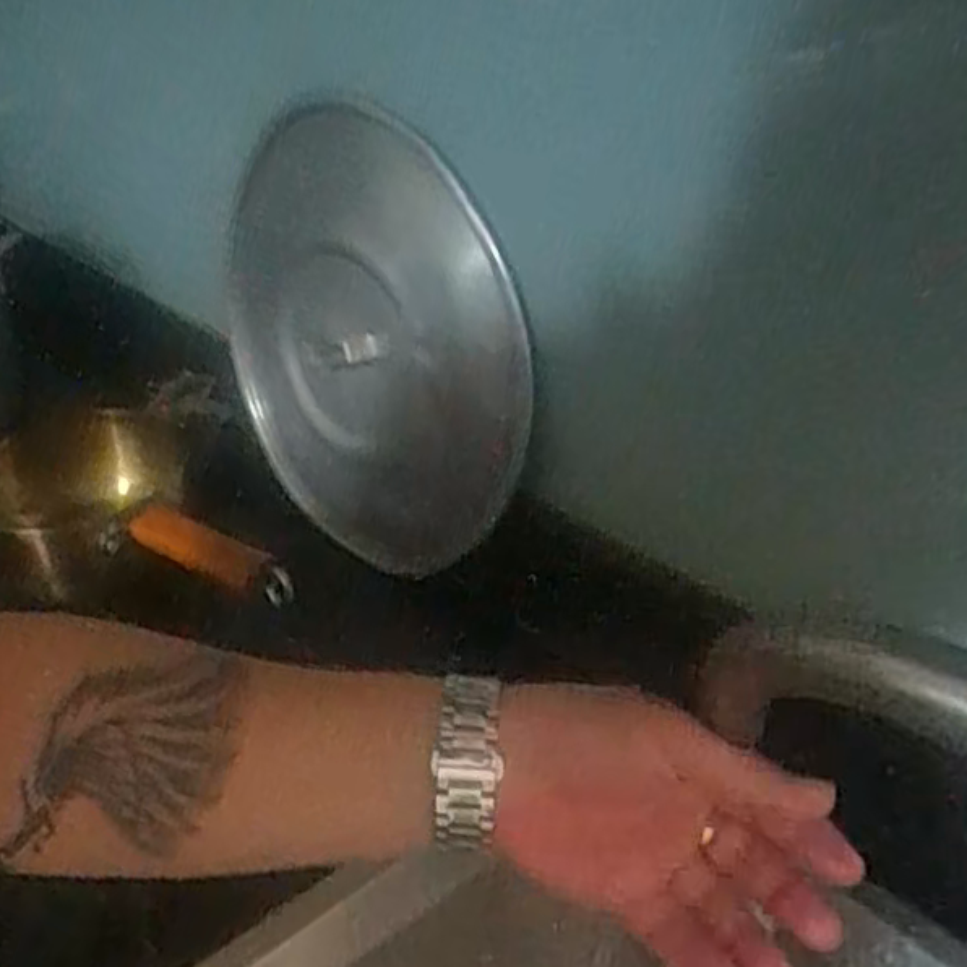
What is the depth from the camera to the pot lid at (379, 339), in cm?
73.8
